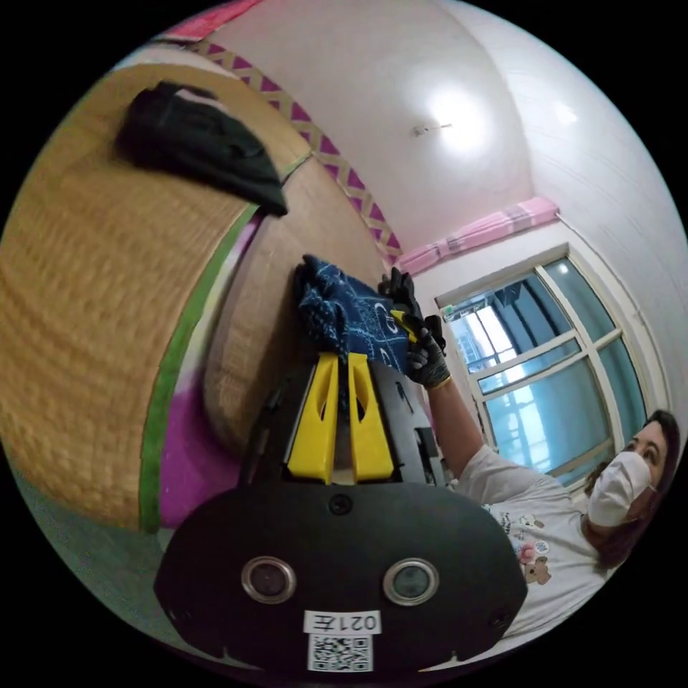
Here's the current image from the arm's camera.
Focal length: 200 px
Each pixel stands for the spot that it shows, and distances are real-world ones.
Measure the spot at pixel [422, 281] to the spot at pixel [375, 480], straight line. No need to be exact.
About 2.3 metres

Quick one: the spot at pixel [375, 480] or the spot at pixel [450, 292], which is farther out from the camera?
The spot at pixel [450, 292]

Would you say the spot at pixel [347, 191] or the spot at pixel [424, 271] is farther from the camera?
The spot at pixel [424, 271]

how far away is the spot at pixel [385, 233] from the camera in this shot
No need to be exact.
About 2.0 metres

